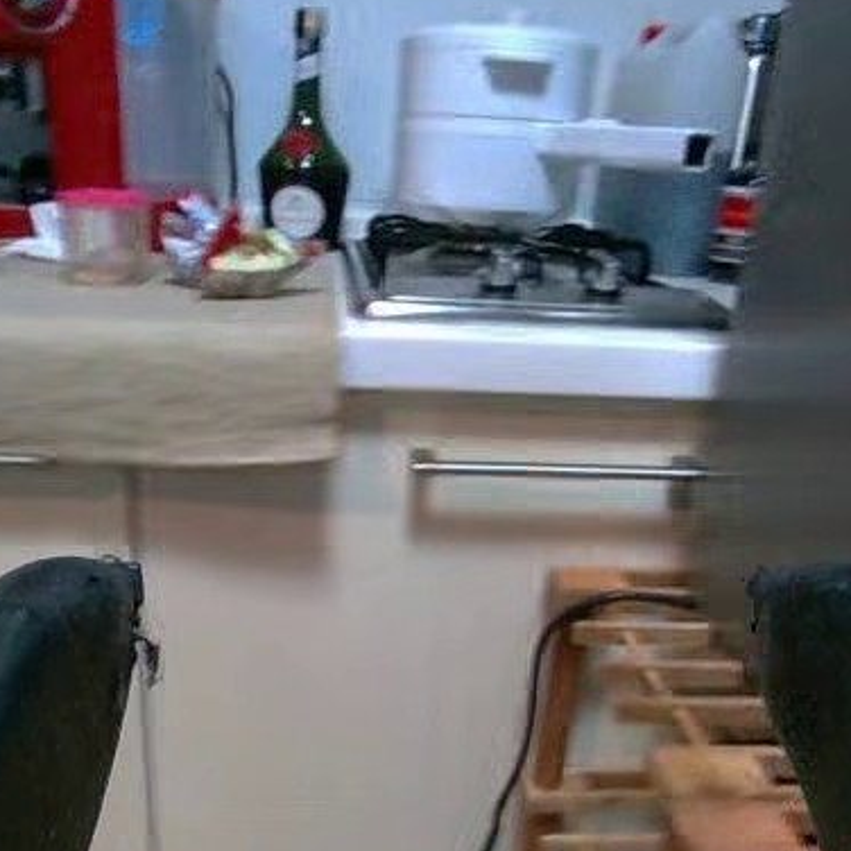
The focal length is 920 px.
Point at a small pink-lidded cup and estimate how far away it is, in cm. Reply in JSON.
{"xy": [102, 220], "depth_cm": 66.8}
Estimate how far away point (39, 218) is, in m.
0.840
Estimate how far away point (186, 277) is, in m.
0.693
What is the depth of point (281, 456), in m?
0.566
